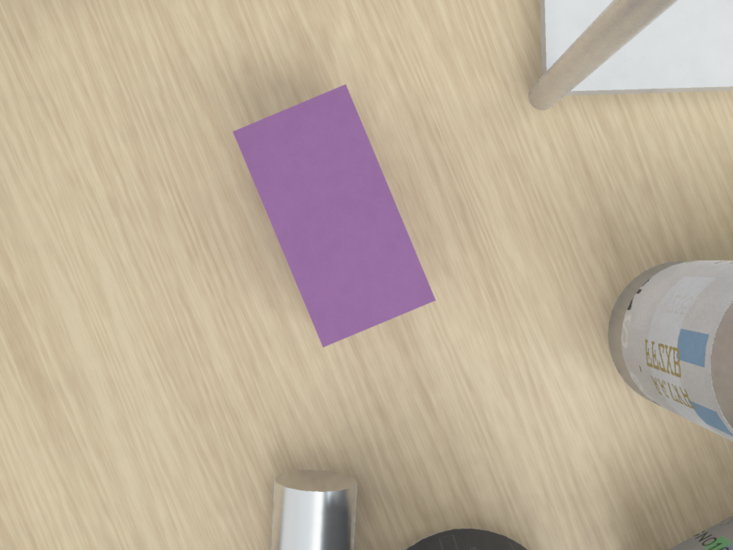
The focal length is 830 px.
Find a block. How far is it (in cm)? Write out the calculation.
Position in the image: (334, 215)
Endpoints: (289, 107), (379, 323)
Apparent span = sqrt((379 - 289)**2 + (323 - 107)**2) = 234 px
Physical span ~ 6.5 cm
Depth = focal length * physical span / apparent span = 830 * 6.5 / 234 = 23.1 cm
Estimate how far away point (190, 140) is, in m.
0.281
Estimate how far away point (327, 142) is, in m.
0.231
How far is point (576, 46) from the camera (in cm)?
21.7
